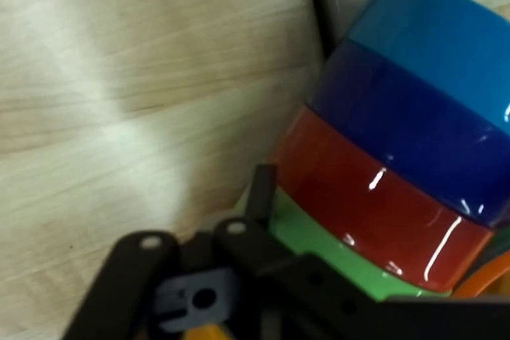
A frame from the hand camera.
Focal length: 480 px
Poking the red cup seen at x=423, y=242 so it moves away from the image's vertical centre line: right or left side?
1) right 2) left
2
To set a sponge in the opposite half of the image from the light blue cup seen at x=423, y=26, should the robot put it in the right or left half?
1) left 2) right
1
